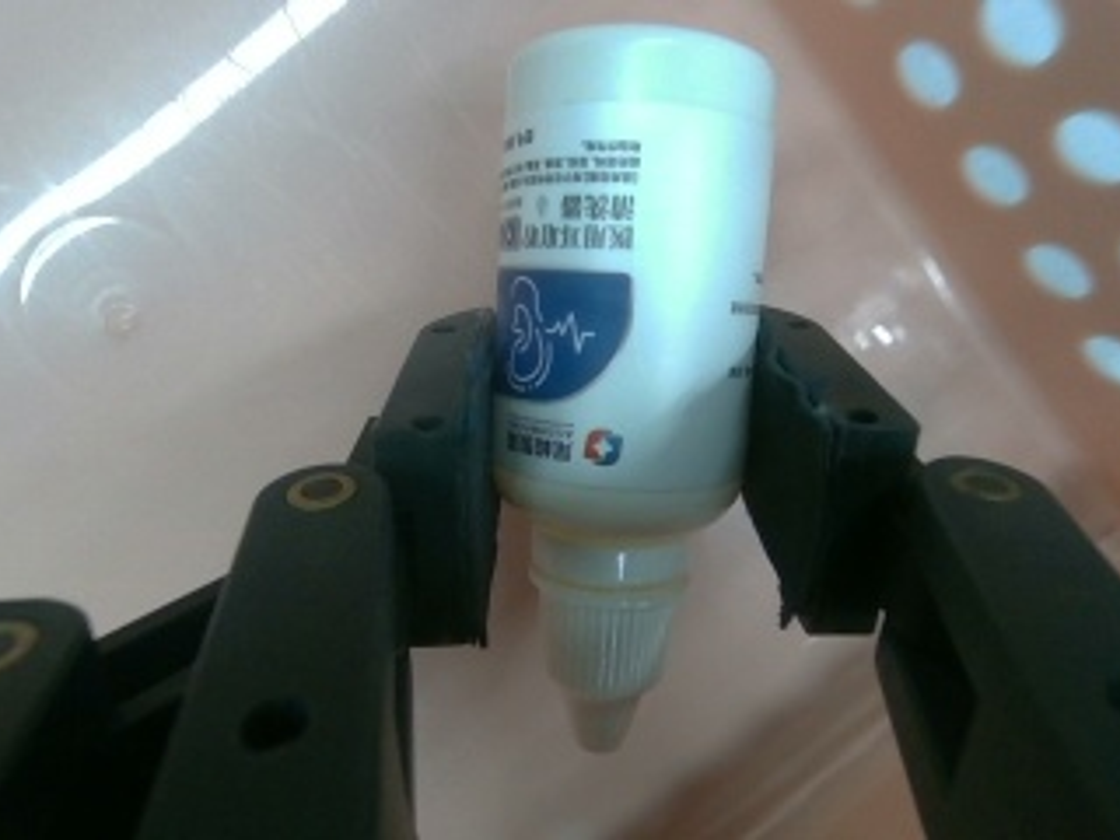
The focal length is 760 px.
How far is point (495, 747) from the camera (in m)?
0.124
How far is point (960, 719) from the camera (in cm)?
6.7
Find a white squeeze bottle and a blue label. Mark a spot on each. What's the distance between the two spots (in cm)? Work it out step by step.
White squeeze bottle: pixel (638, 148), depth ≈ 8.2 cm
Blue label: pixel (561, 306), depth ≈ 8.7 cm
Gap across the image ≈ 1.8 cm
Depth gap = 8.7 - 8.2 = 0.5 cm
Total distance = √(gap across the image² + depth gap²) = √(1.8² + 0.5²) = 1.9 cm
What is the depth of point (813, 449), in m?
0.079
